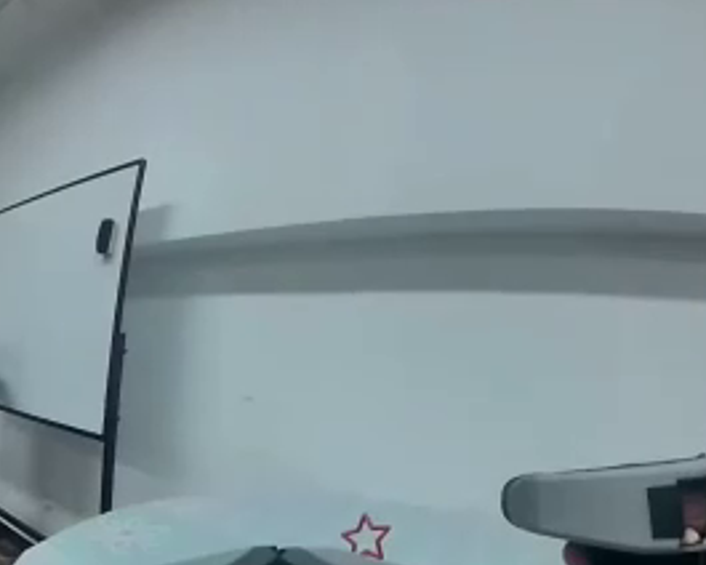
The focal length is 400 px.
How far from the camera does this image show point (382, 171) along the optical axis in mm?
1107

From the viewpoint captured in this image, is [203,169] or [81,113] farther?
[81,113]

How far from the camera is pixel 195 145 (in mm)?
1371

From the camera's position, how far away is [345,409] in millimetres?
1121

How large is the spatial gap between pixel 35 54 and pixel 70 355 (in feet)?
8.717

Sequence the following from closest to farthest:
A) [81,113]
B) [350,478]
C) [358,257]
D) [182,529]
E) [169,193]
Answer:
[182,529] → [350,478] → [358,257] → [169,193] → [81,113]

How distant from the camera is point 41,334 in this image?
119.6cm

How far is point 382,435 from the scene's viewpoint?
42.15 inches

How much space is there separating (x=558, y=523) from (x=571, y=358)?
970mm

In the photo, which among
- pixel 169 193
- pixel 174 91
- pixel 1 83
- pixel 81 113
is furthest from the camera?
pixel 1 83

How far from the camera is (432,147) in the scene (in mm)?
1083

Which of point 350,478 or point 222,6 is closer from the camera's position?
point 350,478

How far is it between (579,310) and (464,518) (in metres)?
0.602

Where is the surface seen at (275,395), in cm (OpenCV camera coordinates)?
(-23.6, 35.1, 119.6)

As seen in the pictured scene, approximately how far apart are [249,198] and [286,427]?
722 mm

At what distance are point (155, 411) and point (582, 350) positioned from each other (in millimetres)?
1397

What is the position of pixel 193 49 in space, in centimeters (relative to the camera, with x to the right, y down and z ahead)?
(-63.2, -101.5, 154.2)

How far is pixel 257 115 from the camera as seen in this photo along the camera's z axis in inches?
51.67

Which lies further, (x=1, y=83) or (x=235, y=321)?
(x=1, y=83)

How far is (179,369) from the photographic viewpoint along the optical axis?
1.333 meters

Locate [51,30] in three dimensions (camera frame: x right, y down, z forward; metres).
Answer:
(-1.931, -1.833, 2.116)

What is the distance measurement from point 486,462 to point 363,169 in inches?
33.34

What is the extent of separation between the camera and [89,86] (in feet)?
5.870
